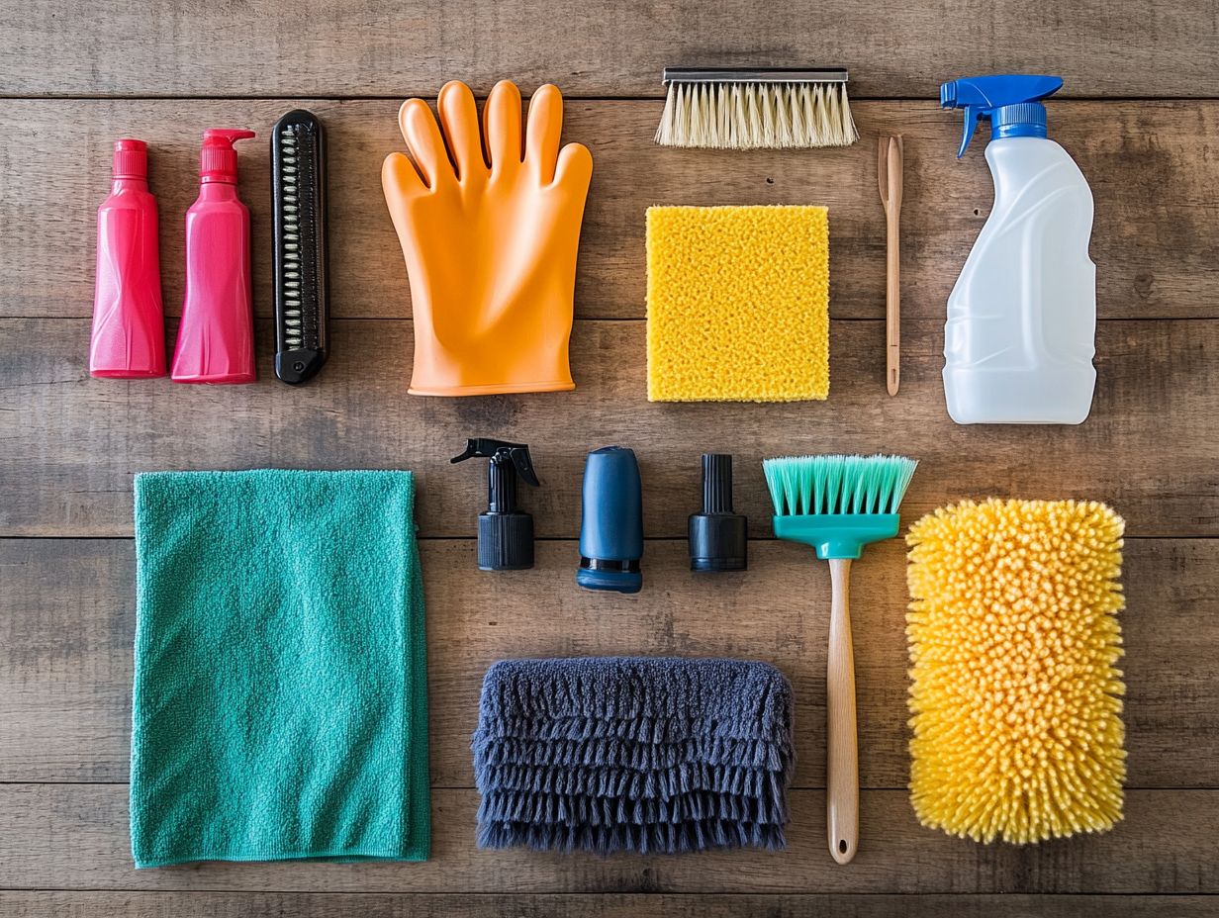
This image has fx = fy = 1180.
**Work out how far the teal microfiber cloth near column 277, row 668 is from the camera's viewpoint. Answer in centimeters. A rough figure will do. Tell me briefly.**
88 centimetres from the camera.

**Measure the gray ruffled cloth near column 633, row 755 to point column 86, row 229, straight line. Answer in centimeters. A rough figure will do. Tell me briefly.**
Estimated: 57 centimetres.

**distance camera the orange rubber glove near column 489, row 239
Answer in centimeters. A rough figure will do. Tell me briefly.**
88 centimetres.

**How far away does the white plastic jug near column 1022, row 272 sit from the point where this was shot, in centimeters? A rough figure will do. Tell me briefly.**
Roughly 86 centimetres.

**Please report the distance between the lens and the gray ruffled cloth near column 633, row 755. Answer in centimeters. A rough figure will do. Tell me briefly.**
84 centimetres.

